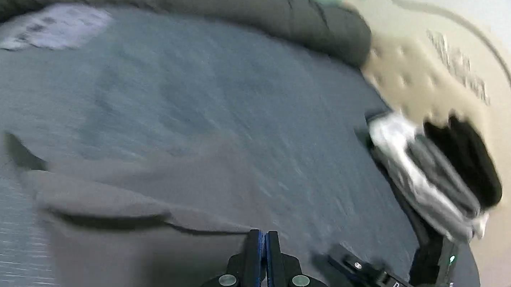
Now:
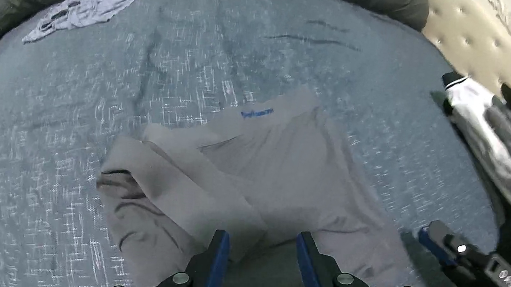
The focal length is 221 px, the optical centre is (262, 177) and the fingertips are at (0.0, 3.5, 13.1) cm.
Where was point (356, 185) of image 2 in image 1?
[256, 213]
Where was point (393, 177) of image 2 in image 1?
[298, 206]
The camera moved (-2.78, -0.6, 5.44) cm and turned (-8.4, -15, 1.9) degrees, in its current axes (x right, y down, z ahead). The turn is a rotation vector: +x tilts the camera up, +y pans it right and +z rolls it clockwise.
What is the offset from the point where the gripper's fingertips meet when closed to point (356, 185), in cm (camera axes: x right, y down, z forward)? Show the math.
In image 1: (256, 213)
Lens distortion: too large to triangulate
Depth by eye ≈ 20.9 cm
Right of the camera ≈ 9.5 cm
Down from the camera ≈ 0.8 cm
Offset = (right, down, depth) - fingertips = (9.5, 0.8, 20.9) - (0.0, 3.5, 13.1) = (9.5, -2.7, 7.8) cm
Between the fingers? no
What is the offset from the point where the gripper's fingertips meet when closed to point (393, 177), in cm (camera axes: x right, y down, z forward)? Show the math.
In image 1: (298, 206)
Lens distortion: too large to triangulate
Depth by eye ≈ 23.1 cm
Right of the camera ≈ 15.6 cm
Down from the camera ≈ 0.0 cm
Offset = (right, down, depth) - fingertips = (15.6, 0.0, 23.1) - (0.0, 3.5, 13.1) = (15.6, -3.5, 10.0) cm
Between the fingers? no
